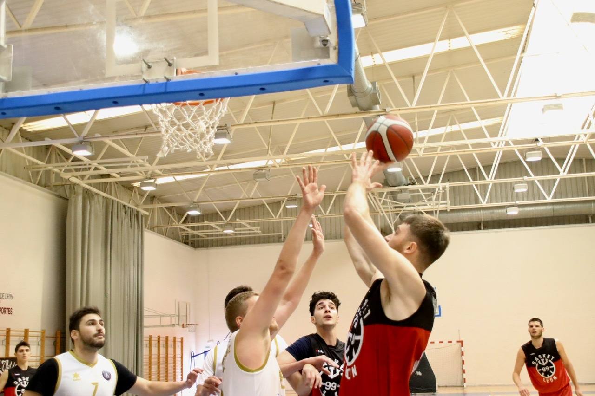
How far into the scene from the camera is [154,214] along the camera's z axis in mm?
21734

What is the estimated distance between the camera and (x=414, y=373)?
9.48 meters

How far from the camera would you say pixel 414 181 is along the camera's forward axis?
770 inches

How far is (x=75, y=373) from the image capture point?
4.80 meters

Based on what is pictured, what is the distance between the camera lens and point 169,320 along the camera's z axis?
21.2 meters

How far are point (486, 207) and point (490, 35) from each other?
10.0 meters

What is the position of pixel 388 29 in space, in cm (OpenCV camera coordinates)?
(175, -323, 1212)

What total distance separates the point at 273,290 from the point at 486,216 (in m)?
20.1

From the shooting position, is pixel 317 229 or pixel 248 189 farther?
pixel 248 189

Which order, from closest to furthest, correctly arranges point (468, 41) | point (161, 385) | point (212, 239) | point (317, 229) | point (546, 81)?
point (317, 229)
point (161, 385)
point (468, 41)
point (546, 81)
point (212, 239)

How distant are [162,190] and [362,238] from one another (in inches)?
719

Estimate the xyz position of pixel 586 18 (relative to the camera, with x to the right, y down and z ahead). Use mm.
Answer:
(5330, -3314, 11633)

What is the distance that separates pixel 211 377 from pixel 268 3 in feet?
6.95

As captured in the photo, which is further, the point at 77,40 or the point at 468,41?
the point at 468,41

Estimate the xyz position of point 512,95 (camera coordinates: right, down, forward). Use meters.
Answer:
(5.26, -2.51, 15.43)

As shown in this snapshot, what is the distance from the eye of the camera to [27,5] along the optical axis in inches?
173

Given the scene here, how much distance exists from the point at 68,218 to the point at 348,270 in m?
10.7

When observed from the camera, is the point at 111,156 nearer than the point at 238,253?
Yes

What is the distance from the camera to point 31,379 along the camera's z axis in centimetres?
471

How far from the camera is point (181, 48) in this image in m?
4.12

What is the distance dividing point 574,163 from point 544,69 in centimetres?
961

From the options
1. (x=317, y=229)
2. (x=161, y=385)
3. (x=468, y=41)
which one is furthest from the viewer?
(x=468, y=41)

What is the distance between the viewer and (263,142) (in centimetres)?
1573
